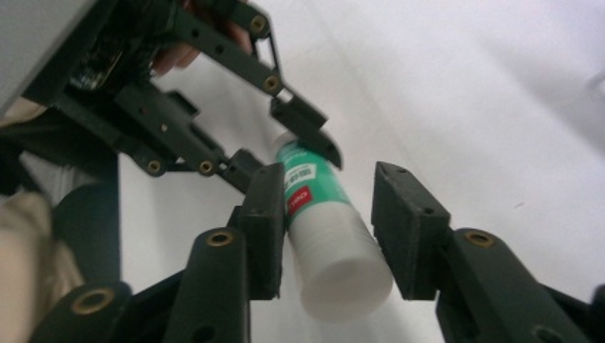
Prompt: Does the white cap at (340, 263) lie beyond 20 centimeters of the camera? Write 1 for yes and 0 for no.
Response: 0

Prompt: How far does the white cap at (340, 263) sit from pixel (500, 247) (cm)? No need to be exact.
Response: I'd say 3 centimeters.

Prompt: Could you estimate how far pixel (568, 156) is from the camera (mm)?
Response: I'd estimate 153 millimeters.

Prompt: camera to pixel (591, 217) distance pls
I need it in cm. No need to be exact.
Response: Roughly 14 centimeters from the viewpoint.

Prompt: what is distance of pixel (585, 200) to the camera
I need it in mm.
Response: It's roughly 142 millimeters from the lens.

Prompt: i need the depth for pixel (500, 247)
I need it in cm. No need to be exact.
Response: 6 centimeters, roughly.

